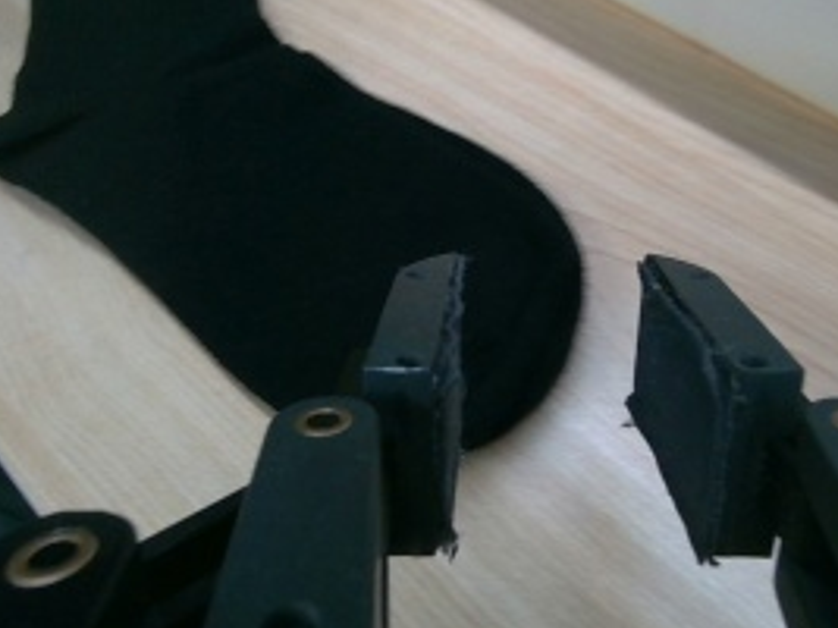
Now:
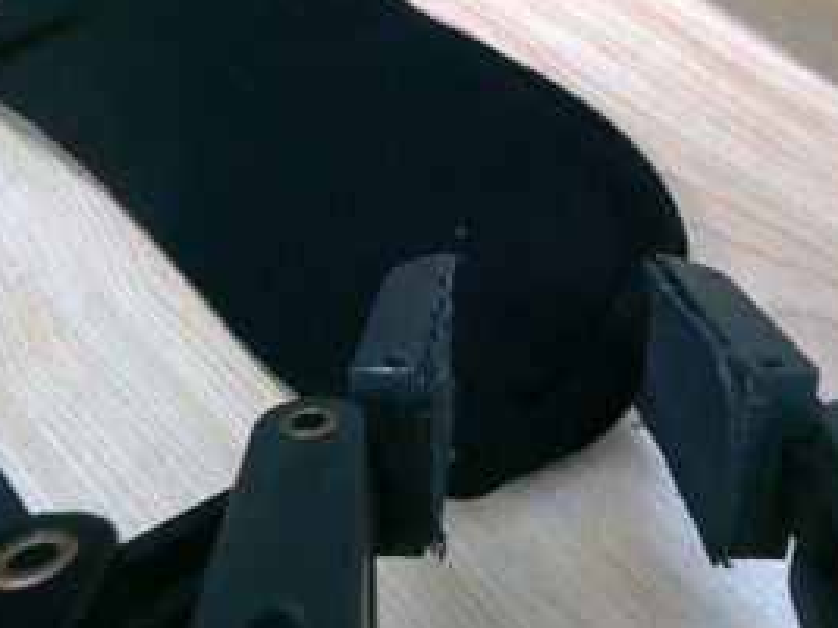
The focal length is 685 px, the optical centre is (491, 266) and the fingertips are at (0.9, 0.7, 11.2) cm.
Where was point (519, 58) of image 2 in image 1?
[450, 126]
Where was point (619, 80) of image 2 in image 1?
[534, 139]
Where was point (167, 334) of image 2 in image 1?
[163, 369]
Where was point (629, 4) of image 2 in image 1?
[542, 78]
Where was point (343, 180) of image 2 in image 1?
[308, 233]
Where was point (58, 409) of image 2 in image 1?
[71, 438]
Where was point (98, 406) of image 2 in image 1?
[106, 432]
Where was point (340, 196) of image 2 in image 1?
[306, 246]
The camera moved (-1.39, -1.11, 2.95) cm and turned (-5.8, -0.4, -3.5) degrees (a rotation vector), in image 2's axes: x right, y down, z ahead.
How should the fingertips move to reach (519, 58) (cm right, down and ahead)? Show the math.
In image 1: (450, 126)
Lens distortion: small
With the camera's turn undone = (450, 126) rotated by (5.8, 0.4, 3.5) degrees = (465, 50)
Disparity in x = 465 - 519 = -54 px
Pixels from centre = 465 - 491 = -26 px
Depth = (focal length * move right - pixels from centre * move ahead) / disparity = (685 * (-1.39) - (-26) * 2.95) / (-54) = (-952.15 - (-76.7)) / (-54) = -875.45 / (-54) = 16.2 cm
Right of the camera = (x - centre x) * depth / focal length = (519 - 491) * 16.2 / 685 = 0.7 cm
Down from the camera = (y - centre y) * depth / focal length = (58 - 266) * 16.2 / 685 = -4.9 cm
From the fingertips = (right, down, depth) - fingertips = (0.7, -4.9, 16.2) - (0.9, 0.7, 11.2) = (-0.2, -5.6, 5.0) cm
Would closing now pinch that exact spot? no
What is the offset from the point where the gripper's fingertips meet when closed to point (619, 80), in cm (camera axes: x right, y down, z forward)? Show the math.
In image 1: (534, 139)
Lens distortion: small
With the camera's turn undone = (534, 139) rotated by (5.8, 0.4, 3.5) degrees = (550, 69)
Disparity in x = 550 - 619 = -69 px
Pixels from centre = 550 - 491 = 59 px
Depth = (focal length * move right - pixels from centre * move ahead) / disparity = (685 * (-1.39) - 59 * 2.95) / (-69) = (-952.15 - 174.05) / (-69) = -1126.2 / (-69) = 16.3 cm
Right of the camera = (x - centre x) * depth / focal length = (619 - 491) * 16.3 / 685 = 3.0 cm
Down from the camera = (y - centre y) * depth / focal length = (80 - 266) * 16.3 / 685 = -4.4 cm
From the fingertips = (right, down, depth) - fingertips = (3.0, -4.4, 16.3) - (0.9, 0.7, 11.2) = (2.1, -5.1, 5.1) cm
Would closing now pinch that exact spot? no
